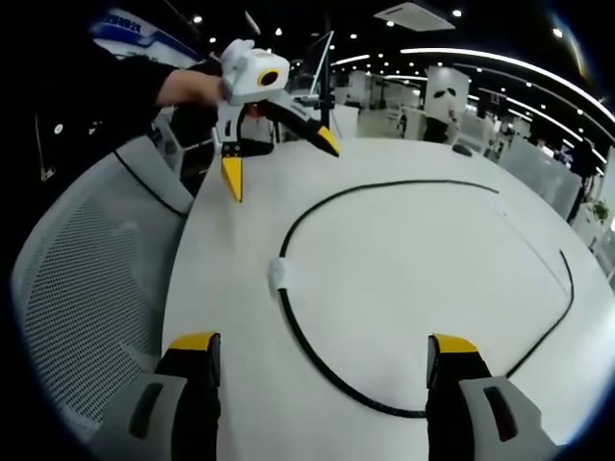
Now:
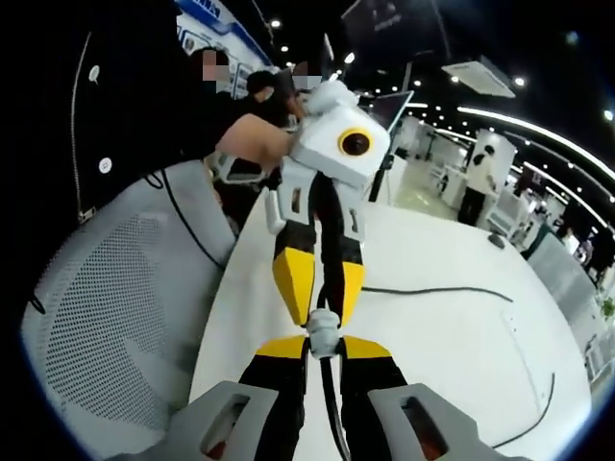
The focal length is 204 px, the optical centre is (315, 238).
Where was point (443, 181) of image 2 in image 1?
[402, 122]
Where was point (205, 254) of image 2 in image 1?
[170, 210]
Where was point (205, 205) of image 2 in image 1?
[159, 171]
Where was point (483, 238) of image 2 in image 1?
[448, 150]
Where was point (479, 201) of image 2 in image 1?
[443, 132]
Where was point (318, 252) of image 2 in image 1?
[273, 182]
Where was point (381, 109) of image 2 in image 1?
[310, 60]
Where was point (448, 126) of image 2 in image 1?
[395, 70]
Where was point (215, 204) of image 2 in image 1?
[169, 171]
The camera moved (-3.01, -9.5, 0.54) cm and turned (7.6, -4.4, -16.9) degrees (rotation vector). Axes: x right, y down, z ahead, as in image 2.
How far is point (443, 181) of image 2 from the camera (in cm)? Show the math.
Same point in image 1: (402, 122)
Lens distortion: too large to triangulate
Estimated depth ≈ 363.2 cm
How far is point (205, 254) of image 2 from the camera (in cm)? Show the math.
Same point in image 1: (170, 210)
Lens distortion: too large to triangulate
Estimated depth ≈ 27.2 cm
